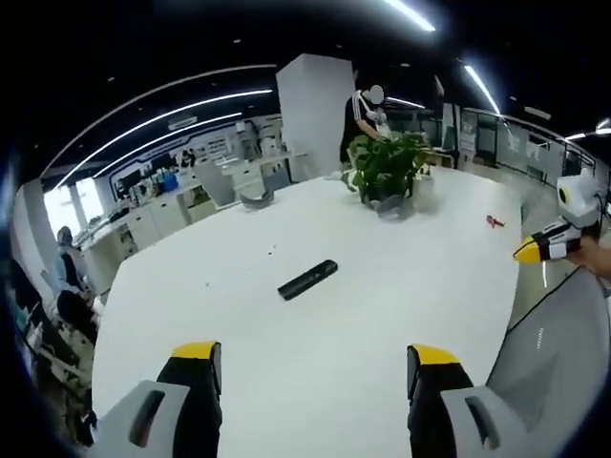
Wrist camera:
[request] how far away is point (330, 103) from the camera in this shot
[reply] Its depth is about 206.8 cm.
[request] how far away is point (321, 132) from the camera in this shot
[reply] Its depth is about 220.8 cm.
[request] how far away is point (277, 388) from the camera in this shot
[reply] Its depth is about 25.0 cm.
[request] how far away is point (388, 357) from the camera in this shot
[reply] Its depth is about 27.2 cm.
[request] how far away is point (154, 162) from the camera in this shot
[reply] Its depth is about 294.1 cm.
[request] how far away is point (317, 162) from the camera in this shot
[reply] Its depth is about 246.1 cm.
